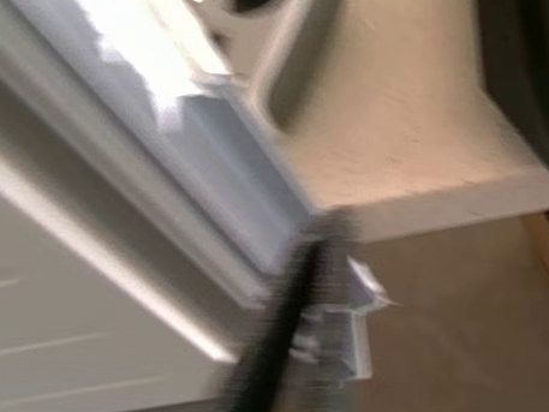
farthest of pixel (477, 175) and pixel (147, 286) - Pixel (477, 175).
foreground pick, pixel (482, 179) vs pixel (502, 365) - Pixel (482, 179).
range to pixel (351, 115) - 518 mm.
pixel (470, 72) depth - 497 mm.
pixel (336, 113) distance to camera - 524 mm.
